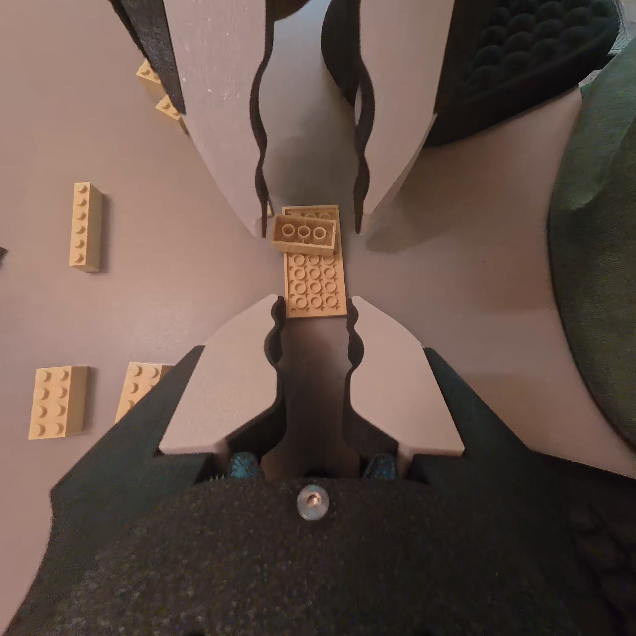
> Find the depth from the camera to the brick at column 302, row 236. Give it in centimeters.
14.5
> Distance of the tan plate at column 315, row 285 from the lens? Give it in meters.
0.146
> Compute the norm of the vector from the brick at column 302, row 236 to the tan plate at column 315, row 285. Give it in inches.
1.1
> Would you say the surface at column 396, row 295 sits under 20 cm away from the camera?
Yes.
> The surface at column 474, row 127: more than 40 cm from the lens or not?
No.
